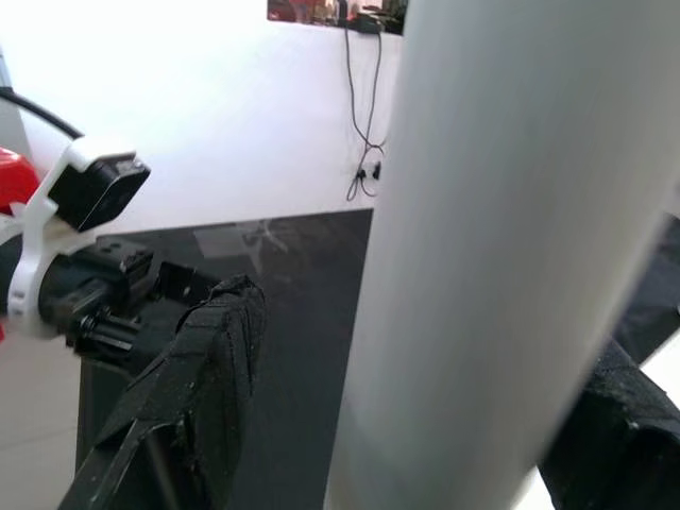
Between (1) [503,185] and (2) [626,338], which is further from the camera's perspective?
(2) [626,338]

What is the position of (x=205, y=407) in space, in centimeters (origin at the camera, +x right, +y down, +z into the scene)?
(-2.1, 2.5, 6.9)

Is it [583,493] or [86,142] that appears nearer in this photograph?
[583,493]

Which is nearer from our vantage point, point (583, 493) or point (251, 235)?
point (583, 493)

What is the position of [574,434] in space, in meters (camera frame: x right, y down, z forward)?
(0.037, 0.029, 0.067)

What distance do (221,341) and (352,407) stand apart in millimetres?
26

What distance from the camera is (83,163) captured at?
0.20 m

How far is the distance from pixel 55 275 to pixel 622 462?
0.25 metres

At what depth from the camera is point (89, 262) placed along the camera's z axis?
0.764ft

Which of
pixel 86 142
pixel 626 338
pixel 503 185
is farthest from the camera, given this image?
pixel 626 338

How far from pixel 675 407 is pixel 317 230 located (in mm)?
530

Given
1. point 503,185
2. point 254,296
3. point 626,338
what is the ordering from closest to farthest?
point 503,185 < point 254,296 < point 626,338

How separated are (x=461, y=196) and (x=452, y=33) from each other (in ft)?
0.06

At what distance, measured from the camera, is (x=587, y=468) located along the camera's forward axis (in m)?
0.07

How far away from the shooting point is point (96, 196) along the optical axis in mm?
212

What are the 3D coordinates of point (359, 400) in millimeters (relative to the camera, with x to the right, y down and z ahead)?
(4, 24, 70)

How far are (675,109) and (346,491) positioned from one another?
72 millimetres

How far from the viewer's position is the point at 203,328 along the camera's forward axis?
77 millimetres

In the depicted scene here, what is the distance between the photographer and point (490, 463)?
0.06m

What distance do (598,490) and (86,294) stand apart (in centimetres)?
23.2

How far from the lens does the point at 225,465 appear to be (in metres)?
0.07

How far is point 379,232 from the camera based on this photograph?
0.06 m

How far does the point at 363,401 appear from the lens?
0.07 m
